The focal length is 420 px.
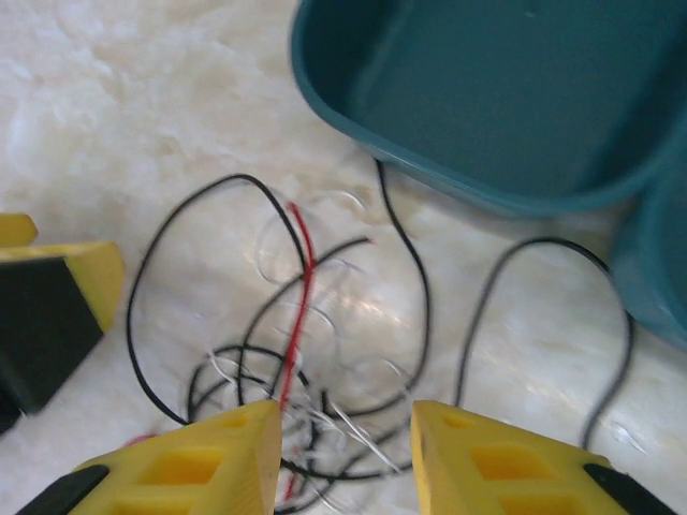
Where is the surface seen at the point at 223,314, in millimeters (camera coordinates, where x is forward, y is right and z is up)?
(246, -70, -31)

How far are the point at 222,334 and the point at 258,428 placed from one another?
6.99 inches

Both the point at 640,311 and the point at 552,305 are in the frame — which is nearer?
the point at 640,311

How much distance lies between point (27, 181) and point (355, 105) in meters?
0.23

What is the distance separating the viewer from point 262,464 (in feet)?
0.25

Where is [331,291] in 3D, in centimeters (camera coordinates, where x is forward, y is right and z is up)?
(23.5, -0.7, -1.6)

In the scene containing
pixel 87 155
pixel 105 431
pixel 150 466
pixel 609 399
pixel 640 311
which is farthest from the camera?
pixel 87 155

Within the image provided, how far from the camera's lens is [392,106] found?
237 mm

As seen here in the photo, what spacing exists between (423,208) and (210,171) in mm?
132

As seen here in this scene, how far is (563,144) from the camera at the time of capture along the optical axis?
0.21 metres

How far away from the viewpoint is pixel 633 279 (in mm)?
163

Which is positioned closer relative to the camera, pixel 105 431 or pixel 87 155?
pixel 105 431

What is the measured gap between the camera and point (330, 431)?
0.739 feet

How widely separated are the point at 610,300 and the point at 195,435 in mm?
206

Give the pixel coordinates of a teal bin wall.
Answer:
[429, 161]

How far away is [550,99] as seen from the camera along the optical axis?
0.22 m

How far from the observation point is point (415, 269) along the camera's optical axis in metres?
0.23

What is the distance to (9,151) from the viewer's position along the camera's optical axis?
295 mm
